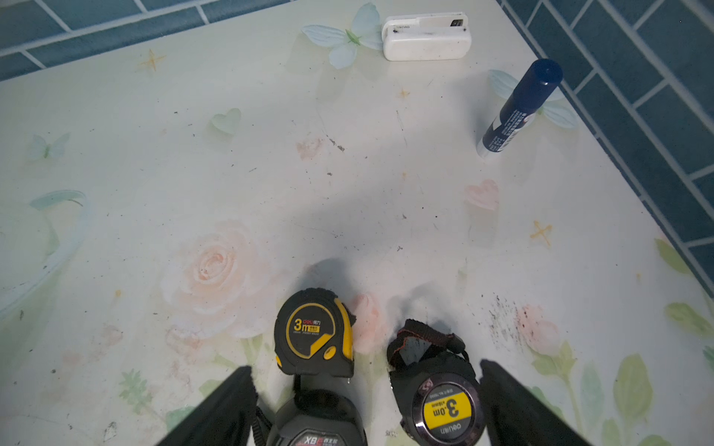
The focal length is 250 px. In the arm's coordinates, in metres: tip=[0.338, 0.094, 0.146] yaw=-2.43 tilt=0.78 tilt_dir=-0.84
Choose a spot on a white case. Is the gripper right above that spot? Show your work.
White case: pixel (417, 36)
Where the gripper would land: (364, 343)
Offset right in the image ≈ 0.062 m
Offset up in the image ≈ 0.320 m
Image right, in the arm's axes = (cos(yaw), sin(yaw)) = (cos(-2.43), sin(-2.43)) = (-0.757, -0.653)
Image up, in the arm's axes = (-sin(yaw), cos(yaw)) = (0.653, -0.757)
Move = offset right × image right + offset up × image up = 0.062 × (-0.757, -0.653) + 0.320 × (0.653, -0.757) = (0.162, -0.283) m
Target = tip + move = (0.338, 0.094) + (0.162, -0.283) = (0.500, -0.189) m
Length of the move = √(0.162² + (-0.283)²) = 0.326 m
Lined up (within 0.02 m)? 0.326 ≥ 0.02, so no
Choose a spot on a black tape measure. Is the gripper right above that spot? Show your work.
Black tape measure: pixel (435, 386)
Where the gripper would land: (364, 343)
Offset right in the image ≈ 0.050 m
Offset up in the image ≈ -0.022 m
Image right, in the arm's axes = (cos(yaw), sin(yaw)) = (cos(-2.43), sin(-2.43)) = (-0.757, -0.653)
Image up, in the arm's axes = (-sin(yaw), cos(yaw)) = (0.653, -0.757)
Move = offset right × image right + offset up × image up = 0.050 × (-0.757, -0.653) + (-0.022) × (0.653, -0.757) = (-0.052, -0.016) m
Target = tip + move = (0.338, 0.094) + (-0.052, -0.016) = (0.286, 0.078) m
Length of the move = √((-0.052)² + (-0.016)²) = 0.054 m
Lined up (within 0.02 m)? 0.054 ≥ 0.02, so no
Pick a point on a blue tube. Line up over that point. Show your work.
Blue tube: pixel (541, 79)
Where the gripper would land: (364, 343)
Offset right in the image ≈ 0.138 m
Offset up in the image ≈ 0.187 m
Image right, in the arm's axes = (cos(yaw), sin(yaw)) = (cos(-2.43), sin(-2.43)) = (-0.757, -0.653)
Image up, in the arm's axes = (-sin(yaw), cos(yaw)) = (0.653, -0.757)
Move = offset right × image right + offset up × image up = 0.138 × (-0.757, -0.653) + 0.187 × (0.653, -0.757) = (0.018, -0.232) m
Target = tip + move = (0.338, 0.094) + (0.018, -0.232) = (0.356, -0.138) m
Length of the move = √(0.018² + (-0.232)²) = 0.233 m
Lined up before moving (within 0.02 m)? 0.233 ≥ 0.02, so no
